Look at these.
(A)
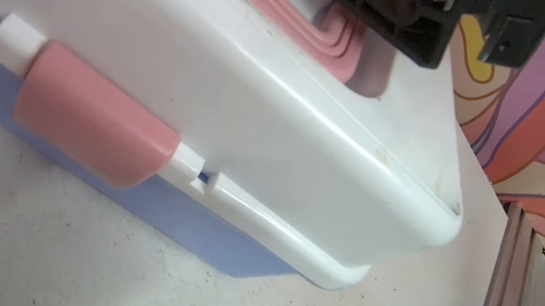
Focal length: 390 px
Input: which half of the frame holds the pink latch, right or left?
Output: left
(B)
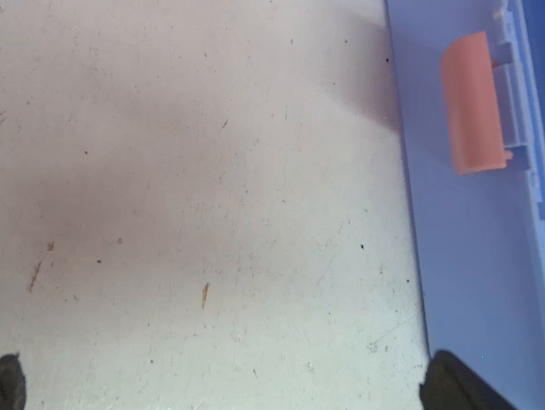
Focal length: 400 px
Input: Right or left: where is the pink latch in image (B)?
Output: right
